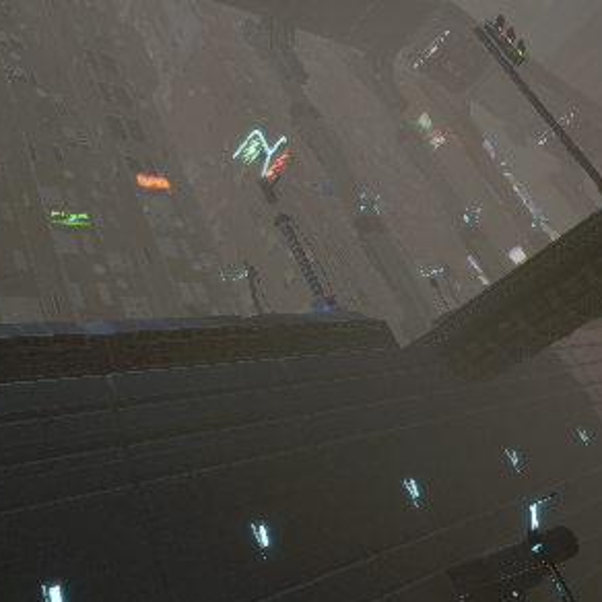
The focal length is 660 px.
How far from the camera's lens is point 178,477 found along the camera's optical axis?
15.6 meters

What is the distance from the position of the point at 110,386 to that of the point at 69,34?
108 feet

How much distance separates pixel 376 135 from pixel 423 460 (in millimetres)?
46428

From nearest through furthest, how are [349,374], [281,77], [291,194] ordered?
[349,374]
[281,77]
[291,194]

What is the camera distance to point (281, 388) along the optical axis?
1953 centimetres

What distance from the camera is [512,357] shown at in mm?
24663

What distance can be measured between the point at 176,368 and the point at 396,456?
7.87 m

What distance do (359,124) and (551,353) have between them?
36352 mm

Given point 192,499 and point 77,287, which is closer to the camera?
point 192,499

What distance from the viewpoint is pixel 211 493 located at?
15958mm

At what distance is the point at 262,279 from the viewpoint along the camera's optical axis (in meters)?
45.4

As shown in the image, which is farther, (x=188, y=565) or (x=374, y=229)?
(x=374, y=229)

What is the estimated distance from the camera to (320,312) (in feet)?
80.7

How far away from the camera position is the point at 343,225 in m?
49.9

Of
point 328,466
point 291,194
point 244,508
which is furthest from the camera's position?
point 291,194

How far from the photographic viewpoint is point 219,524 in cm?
1589

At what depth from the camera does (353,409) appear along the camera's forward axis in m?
21.0

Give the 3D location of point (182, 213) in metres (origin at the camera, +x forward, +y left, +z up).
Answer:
(37.05, 6.90, 5.07)

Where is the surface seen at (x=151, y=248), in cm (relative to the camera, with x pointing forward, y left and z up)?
(3401, 799, 282)

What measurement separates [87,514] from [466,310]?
15643mm

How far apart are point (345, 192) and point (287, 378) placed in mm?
20418

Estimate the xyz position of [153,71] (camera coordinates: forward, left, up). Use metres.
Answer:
(46.49, 10.84, 16.82)

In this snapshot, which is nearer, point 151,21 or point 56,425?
point 56,425
